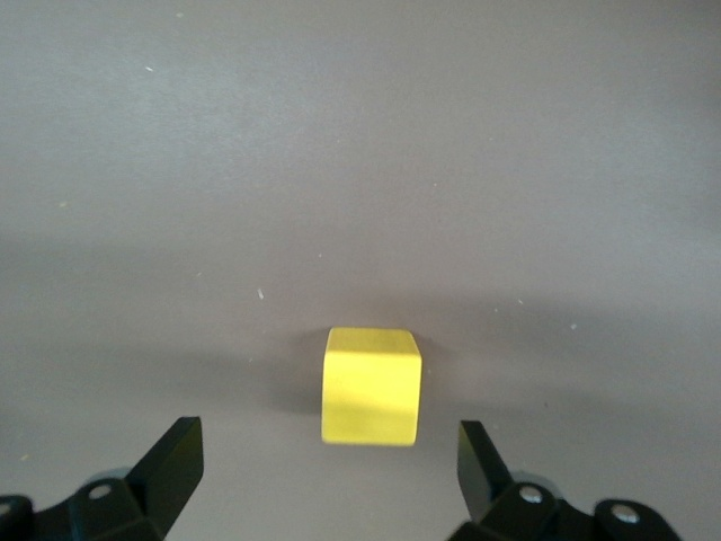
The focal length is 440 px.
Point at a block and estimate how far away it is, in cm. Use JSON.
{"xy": [372, 365], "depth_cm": 22.0}
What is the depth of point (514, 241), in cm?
25.9
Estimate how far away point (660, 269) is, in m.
0.260
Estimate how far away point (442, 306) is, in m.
0.266
